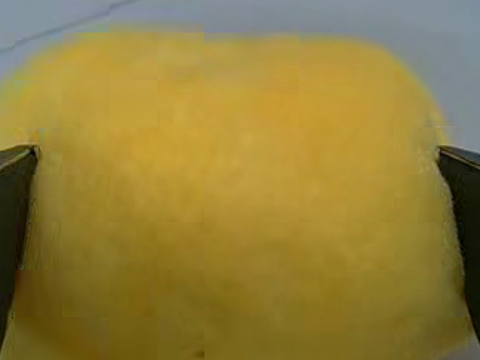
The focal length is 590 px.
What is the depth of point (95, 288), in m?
0.08
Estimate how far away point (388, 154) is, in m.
0.08
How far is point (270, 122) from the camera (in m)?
0.08
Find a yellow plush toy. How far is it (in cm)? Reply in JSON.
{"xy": [239, 282], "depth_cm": 7.3}
